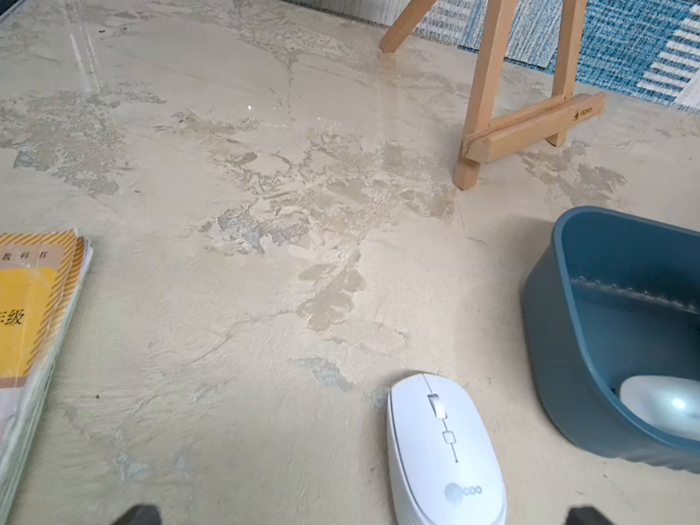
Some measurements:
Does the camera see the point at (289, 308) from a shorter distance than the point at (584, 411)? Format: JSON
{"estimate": false}
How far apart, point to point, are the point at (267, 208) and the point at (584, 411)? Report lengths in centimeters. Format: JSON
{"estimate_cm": 24.6}
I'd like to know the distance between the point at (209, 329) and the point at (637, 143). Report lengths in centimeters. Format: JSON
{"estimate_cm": 51.8}
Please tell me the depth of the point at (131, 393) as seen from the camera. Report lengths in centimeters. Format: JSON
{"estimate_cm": 22.8}
